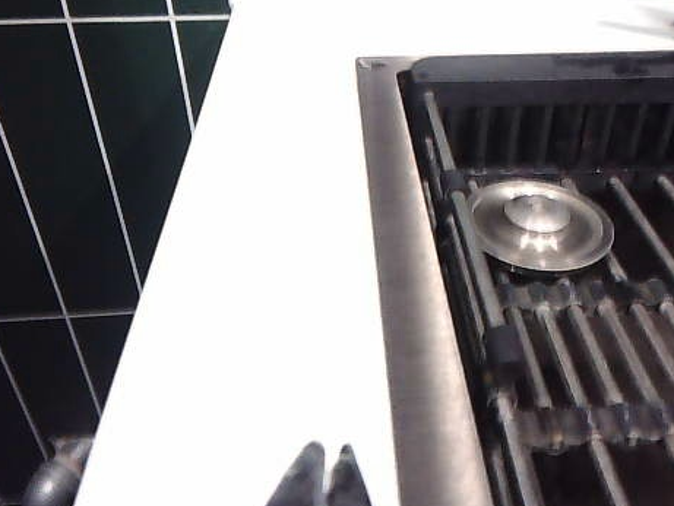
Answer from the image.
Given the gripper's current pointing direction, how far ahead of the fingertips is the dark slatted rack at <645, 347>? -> 18.8 cm
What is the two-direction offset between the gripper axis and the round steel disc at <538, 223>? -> Right by 8.7 cm / down by 10.9 cm
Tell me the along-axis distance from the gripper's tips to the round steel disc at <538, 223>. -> 25.2 cm
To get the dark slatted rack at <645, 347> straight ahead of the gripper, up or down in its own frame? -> Down
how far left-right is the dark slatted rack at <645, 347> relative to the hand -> Right by 13.0 cm
